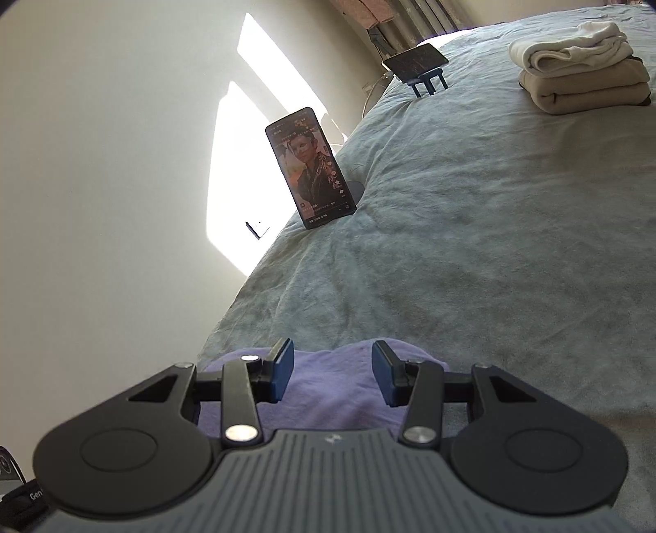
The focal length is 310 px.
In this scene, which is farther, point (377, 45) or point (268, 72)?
point (377, 45)

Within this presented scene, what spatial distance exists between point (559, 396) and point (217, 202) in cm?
112.7

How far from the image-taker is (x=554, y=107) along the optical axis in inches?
10.71

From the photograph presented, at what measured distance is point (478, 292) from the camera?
0.208m

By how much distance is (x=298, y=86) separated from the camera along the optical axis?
142.8 centimetres

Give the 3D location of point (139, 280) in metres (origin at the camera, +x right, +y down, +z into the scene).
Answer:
(-0.602, 0.027, 0.827)

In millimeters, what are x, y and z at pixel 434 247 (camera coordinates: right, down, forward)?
(94, -22, 264)

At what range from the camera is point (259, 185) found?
47.56 inches

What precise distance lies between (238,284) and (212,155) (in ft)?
1.663

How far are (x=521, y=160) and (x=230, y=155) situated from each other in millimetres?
1088

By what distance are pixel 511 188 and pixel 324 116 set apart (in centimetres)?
154.7

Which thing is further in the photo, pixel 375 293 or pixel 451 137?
pixel 451 137

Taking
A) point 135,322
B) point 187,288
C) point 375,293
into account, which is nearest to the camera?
point 375,293

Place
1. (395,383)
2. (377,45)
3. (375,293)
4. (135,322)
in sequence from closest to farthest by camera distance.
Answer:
(395,383) < (375,293) < (135,322) < (377,45)

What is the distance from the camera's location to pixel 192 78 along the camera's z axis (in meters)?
0.973

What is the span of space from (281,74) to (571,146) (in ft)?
4.993

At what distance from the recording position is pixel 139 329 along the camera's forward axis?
2.658 ft

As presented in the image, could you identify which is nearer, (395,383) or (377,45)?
(395,383)

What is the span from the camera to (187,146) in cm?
96.9

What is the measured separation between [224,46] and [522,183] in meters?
1.457

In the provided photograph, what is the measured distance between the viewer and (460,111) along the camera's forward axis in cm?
43.1

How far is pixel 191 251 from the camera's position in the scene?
969 mm

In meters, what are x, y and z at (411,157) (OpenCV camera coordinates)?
(0.114, -0.163, 0.402)
